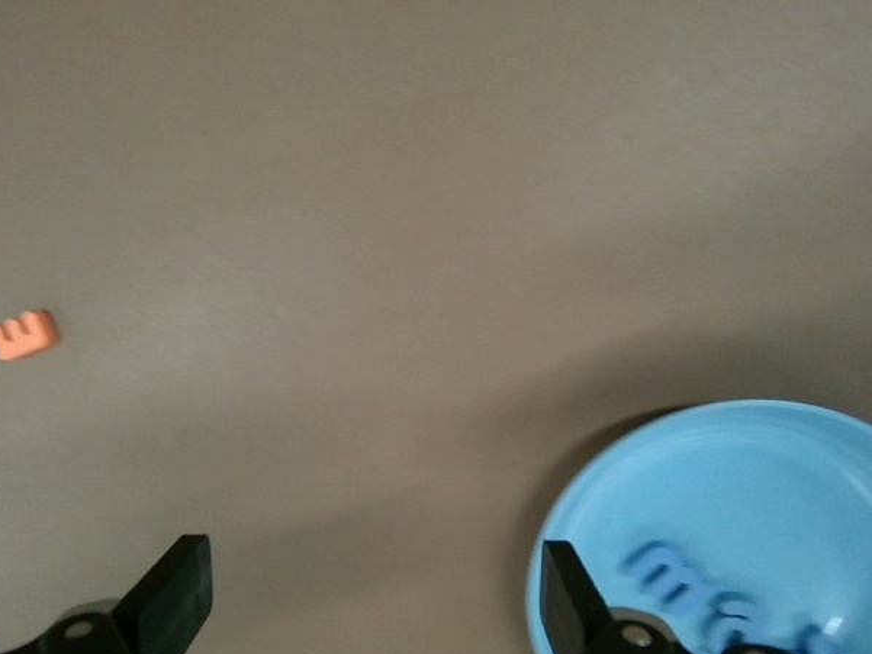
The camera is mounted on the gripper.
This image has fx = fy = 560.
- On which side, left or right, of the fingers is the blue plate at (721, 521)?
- Right.
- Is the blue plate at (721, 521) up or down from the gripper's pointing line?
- Down.
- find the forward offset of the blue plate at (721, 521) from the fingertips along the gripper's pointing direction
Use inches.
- 4.3 in.
